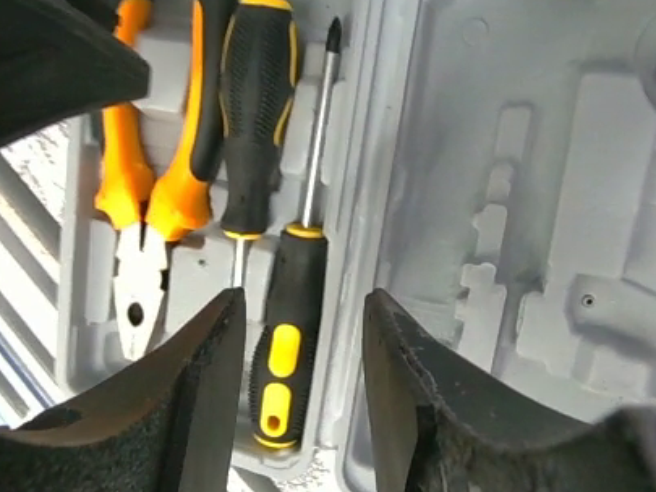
[request] Imagine someone sliding the pliers at column 149, row 211 over to the black-and-yellow screwdriver at column 284, row 360. Right or left, in the image?
[reply] Right.
[request] vertically in the picture, does the black-and-yellow screwdriver at column 284, row 360 go down or up to reach the pliers at column 149, row 211?
[reply] Up.
